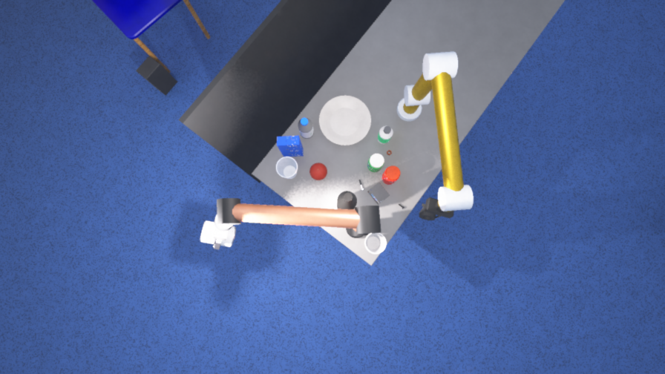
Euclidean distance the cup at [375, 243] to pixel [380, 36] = 0.94m
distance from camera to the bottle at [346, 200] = 1.21m
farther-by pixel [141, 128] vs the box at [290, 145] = 1.08m
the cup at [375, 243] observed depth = 1.48m
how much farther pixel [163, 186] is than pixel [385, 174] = 0.96m
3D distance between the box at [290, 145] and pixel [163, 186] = 1.42m
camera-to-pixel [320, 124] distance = 1.54m
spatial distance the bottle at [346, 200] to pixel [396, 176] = 0.30m
